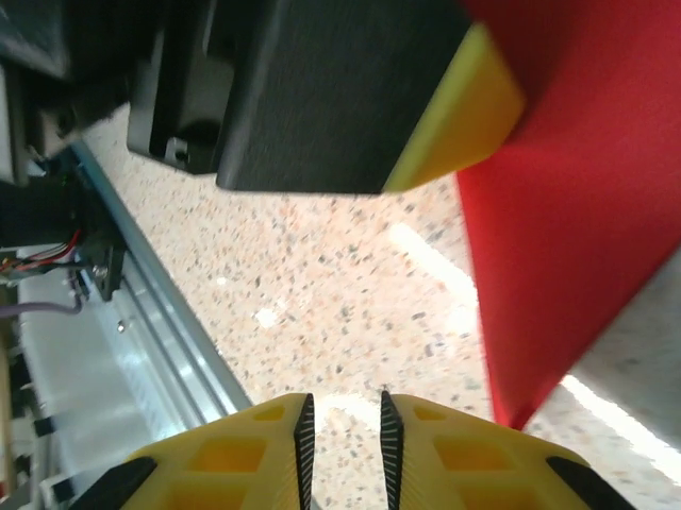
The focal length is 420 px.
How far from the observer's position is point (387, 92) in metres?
0.076

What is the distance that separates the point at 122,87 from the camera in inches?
3.45

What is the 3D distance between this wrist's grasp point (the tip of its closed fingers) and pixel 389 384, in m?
0.062

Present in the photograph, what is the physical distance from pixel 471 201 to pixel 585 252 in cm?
3.3

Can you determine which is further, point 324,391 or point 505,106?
point 324,391

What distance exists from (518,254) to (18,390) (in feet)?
5.603

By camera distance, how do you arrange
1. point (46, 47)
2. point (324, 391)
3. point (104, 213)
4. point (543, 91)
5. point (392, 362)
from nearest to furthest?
point (46, 47), point (543, 91), point (392, 362), point (324, 391), point (104, 213)

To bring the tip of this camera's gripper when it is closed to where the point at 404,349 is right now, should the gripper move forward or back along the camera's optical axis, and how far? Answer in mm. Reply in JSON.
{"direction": "forward", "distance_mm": 52}

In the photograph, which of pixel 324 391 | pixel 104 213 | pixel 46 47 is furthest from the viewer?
pixel 104 213

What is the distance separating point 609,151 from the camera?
3.74 inches

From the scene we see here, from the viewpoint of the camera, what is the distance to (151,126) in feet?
0.280

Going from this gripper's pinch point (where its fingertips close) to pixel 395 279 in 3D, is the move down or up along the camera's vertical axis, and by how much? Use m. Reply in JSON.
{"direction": "up", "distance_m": 0.027}

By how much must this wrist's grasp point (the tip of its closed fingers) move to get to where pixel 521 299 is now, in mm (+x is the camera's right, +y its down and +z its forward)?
(48, -24, 20)

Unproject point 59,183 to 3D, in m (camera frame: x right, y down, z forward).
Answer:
(-0.248, -0.067, 0.361)

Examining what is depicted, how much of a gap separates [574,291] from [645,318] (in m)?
0.016

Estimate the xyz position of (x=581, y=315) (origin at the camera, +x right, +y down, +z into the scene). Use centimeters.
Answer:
(6.0, 1.4, 10.3)

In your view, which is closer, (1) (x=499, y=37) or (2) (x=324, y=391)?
(1) (x=499, y=37)

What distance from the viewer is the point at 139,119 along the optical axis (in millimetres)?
85

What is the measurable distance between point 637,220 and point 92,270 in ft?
1.328

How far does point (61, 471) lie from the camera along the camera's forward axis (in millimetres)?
680

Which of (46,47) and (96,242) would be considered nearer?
(46,47)

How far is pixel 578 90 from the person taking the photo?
0.320 ft

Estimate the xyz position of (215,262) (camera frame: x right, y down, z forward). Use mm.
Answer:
(-70, 2, 231)

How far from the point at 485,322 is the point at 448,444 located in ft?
0.191

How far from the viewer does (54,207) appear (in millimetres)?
351

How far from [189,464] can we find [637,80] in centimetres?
11.5

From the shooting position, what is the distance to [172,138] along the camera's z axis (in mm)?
89
